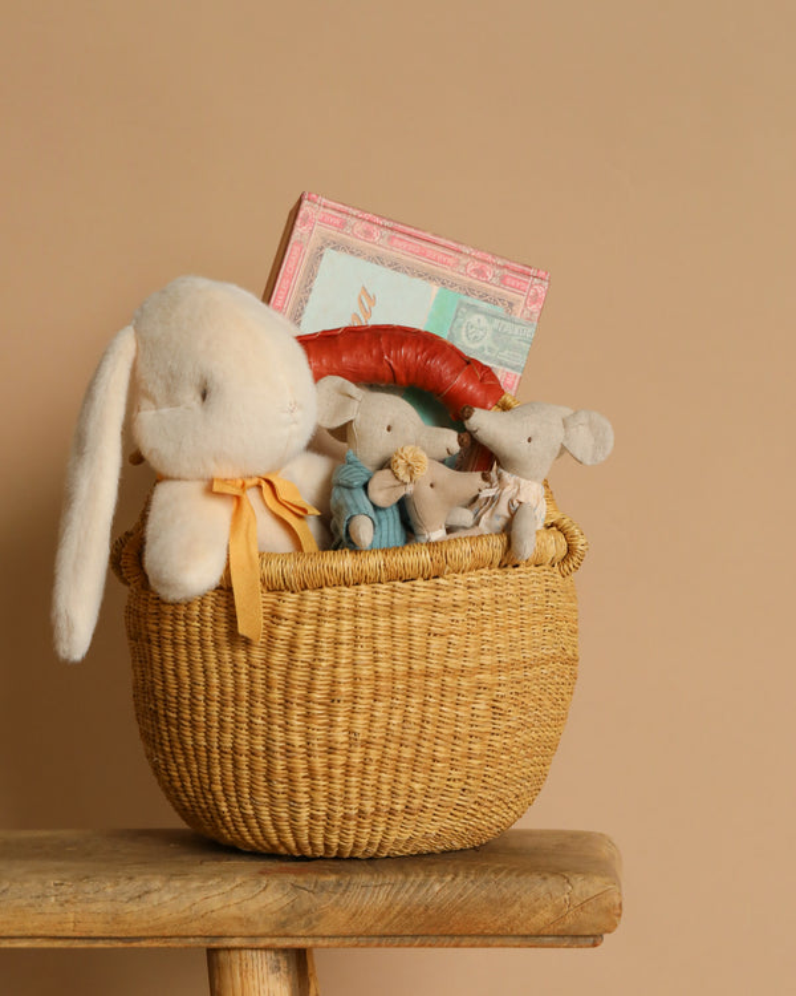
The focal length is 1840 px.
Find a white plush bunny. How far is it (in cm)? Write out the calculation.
Pixel: (191, 444)
Edge pixels: (77, 659), (263, 306)
Span in pixels = sqrt((263 - 77)^2 + (659 - 306)^2) = 399 px
Actual span ≈ 17.2 cm
Distance = focal length * actual span / span in pixels = 1840 * 17.2 / 399 = 79.3 cm
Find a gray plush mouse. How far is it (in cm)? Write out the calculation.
Pixel: (530, 462)
Edge pixels: (486, 531), (564, 408)
Span in pixels = sqrt((564 - 486)^2 + (531 - 408)^2) = 146 px
Actual span ≈ 6.7 cm
Distance = focal length * actual span / span in pixels = 1840 * 6.7 / 146 = 84.4 cm
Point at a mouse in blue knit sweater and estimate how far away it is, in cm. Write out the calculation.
Pixel: (369, 456)
Edge pixels: (368, 549), (373, 391)
Span in pixels = sqrt((373 - 368)^2 + (549 - 391)^2) = 158 px
Actual span ≈ 7.3 cm
Distance = focal length * actual span / span in pixels = 1840 * 7.3 / 158 = 85.0 cm
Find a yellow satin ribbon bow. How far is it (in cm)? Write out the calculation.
Pixel: (248, 539)
Edge pixels: (242, 635), (269, 474)
Span in pixels = sqrt((269 - 242)^2 + (635 - 474)^2) = 163 px
Actual span ≈ 6.9 cm
Distance = focal length * actual span / span in pixels = 1840 * 6.9 / 163 = 77.9 cm
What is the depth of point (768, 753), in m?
1.099
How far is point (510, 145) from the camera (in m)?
1.143
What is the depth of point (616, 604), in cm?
110.8
